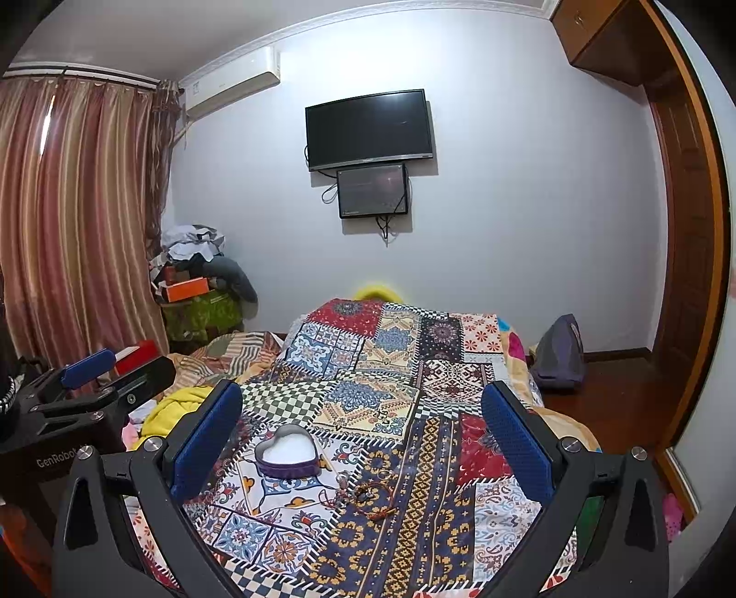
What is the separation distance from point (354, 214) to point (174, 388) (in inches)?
49.92

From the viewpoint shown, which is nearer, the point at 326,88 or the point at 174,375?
the point at 174,375

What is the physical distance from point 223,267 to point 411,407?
161.5 cm

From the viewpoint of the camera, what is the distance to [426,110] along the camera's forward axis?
50.41 inches

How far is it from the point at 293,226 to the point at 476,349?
1.374 m

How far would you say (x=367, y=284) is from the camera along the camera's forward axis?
174.3 cm

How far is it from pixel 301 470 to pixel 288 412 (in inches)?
6.30

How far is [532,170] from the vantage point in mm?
1277

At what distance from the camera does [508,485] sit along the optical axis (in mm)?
265

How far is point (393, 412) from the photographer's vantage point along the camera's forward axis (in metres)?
0.496

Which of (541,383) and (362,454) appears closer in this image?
(362,454)

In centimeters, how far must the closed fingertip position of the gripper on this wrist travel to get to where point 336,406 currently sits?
41.9

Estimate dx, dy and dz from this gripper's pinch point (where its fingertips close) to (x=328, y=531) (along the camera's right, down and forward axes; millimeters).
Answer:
(-39, 251, 144)

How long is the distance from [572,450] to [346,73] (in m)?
2.005

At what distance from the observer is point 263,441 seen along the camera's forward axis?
0.440 metres

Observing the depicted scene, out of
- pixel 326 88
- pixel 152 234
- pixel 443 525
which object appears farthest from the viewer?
pixel 152 234

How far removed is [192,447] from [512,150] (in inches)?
70.21

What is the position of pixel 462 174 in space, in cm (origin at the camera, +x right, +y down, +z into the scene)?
(58.4, -73.2, 140.5)

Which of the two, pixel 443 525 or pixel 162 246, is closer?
pixel 443 525

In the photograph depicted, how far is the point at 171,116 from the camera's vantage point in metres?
1.620

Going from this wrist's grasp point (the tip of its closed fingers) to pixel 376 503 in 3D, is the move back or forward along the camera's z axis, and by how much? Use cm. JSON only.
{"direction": "forward", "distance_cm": 19.0}

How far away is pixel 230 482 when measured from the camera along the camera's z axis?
350 millimetres

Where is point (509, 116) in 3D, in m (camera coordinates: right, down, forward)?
(0.878, -1.094, 1.216)

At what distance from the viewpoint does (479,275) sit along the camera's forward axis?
1.548 m

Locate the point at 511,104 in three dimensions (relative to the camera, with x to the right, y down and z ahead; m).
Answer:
(0.902, -1.177, 1.185)

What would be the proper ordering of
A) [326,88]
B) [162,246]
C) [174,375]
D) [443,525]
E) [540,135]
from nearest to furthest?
[174,375] → [443,525] → [540,135] → [326,88] → [162,246]

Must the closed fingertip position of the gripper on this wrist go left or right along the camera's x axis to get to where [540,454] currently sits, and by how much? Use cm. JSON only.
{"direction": "right", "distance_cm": 5.6}
